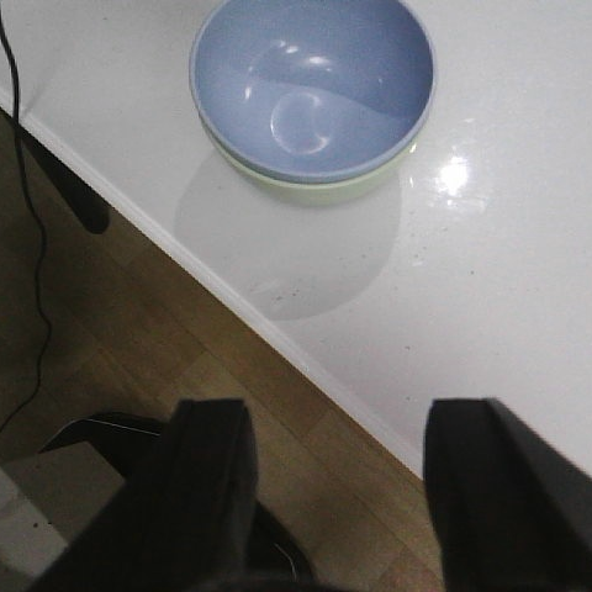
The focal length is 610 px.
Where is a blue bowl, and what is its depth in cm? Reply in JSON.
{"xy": [313, 89], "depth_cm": 39.3}
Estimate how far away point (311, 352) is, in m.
0.345
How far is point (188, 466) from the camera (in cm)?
9.1
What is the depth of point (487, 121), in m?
0.404
